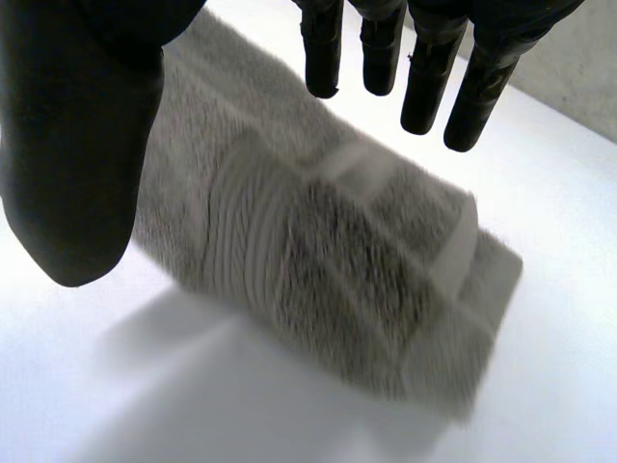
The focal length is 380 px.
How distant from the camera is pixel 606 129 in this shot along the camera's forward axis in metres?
0.532

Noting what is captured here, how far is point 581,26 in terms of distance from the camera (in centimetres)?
49.8

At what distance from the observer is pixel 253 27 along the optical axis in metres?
0.514

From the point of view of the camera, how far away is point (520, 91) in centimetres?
56.5

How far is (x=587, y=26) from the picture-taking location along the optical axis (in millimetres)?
495

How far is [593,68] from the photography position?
20.09 inches

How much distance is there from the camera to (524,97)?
55.0 centimetres

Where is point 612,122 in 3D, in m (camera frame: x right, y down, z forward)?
(0.430, -0.147, 0.525)

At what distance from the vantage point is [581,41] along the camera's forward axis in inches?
19.88

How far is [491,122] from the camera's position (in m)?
0.488
